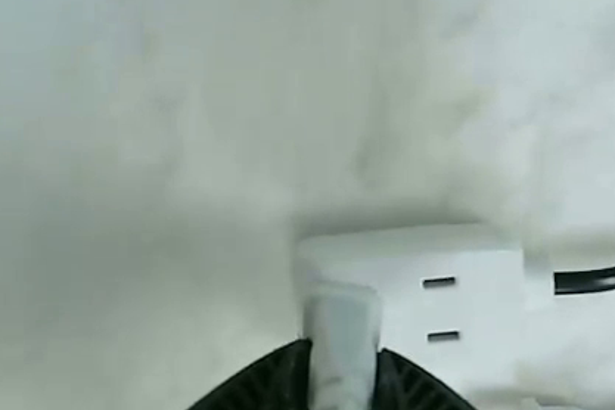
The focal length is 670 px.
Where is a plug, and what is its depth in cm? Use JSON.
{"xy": [336, 331], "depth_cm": 12.8}
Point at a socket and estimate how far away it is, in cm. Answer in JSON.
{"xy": [431, 272], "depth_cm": 14.5}
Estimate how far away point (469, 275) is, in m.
0.145
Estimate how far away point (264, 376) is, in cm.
12.1
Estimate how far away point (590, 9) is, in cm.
14.1
